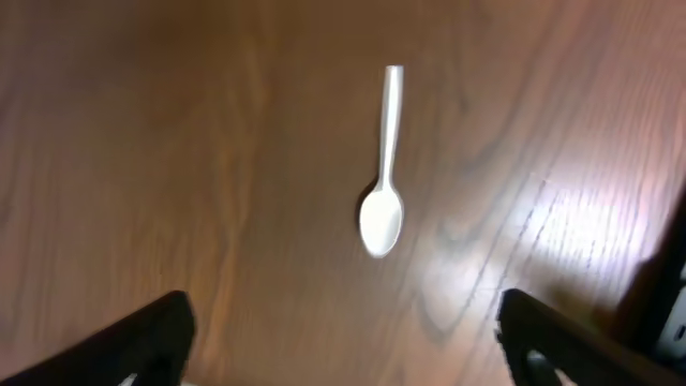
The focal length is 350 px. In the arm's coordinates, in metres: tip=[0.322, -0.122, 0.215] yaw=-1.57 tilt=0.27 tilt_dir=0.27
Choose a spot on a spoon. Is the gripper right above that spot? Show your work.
Spoon: at (382, 204)
Going straight down, the gripper lands at: (360, 188)
Error right in the image ≈ 0.020 m
Error up in the image ≈ -0.015 m
Image right, in the arm's axes = (cos(yaw), sin(yaw)) = (cos(-1.57), sin(-1.57)) = (0.001, -1.000)
Image up, in the arm's axes = (-sin(yaw), cos(yaw)) = (1.000, 0.001)
Move = error right × image right + error up × image up = 0.020 × (0.001, -1.000) + (-0.015) × (1.000, 0.001) = (-0.015, -0.020) m
Goal = tip + move = (0.322, -0.122) + (-0.015, -0.020) = (0.307, -0.142) m
Distance to move = √((-0.015)² + (-0.020)²) = 0.025 m
Lined up (within 0.02 m)? 0.025 ≥ 0.02, so no
